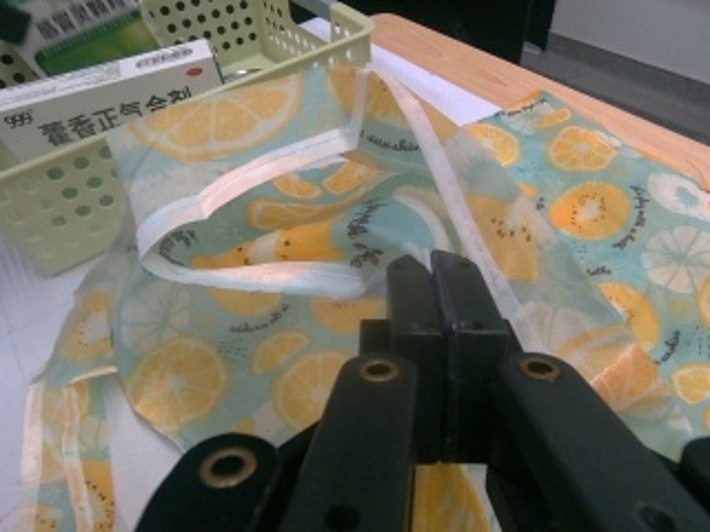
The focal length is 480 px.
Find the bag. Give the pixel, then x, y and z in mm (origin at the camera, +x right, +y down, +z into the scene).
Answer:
(580, 209), at (139, -35, 289)

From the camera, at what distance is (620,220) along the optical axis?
0.912ft

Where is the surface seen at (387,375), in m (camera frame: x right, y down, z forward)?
(0.005, 0.016, 0.071)

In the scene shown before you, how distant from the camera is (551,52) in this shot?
5.567 feet

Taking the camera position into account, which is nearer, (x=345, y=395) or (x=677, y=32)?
(x=345, y=395)

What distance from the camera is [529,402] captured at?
2.46 inches

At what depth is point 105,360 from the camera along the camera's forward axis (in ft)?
0.853

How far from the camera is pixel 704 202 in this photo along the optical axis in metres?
0.274

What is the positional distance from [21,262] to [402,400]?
370 millimetres

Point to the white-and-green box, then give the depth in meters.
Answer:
(105, 94), 0.312 meters

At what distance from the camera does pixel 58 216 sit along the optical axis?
0.309 metres

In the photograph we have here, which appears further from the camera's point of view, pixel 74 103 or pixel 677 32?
pixel 677 32

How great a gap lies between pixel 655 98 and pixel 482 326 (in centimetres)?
173.6

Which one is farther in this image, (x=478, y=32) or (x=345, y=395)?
(x=478, y=32)

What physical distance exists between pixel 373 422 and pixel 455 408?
0.078 ft

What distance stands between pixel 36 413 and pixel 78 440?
0.025m

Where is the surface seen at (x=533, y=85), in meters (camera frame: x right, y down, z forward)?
(0.176, -0.178, 0.463)

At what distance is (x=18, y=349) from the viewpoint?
11.71 inches

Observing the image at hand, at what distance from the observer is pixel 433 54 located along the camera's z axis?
52.4 centimetres
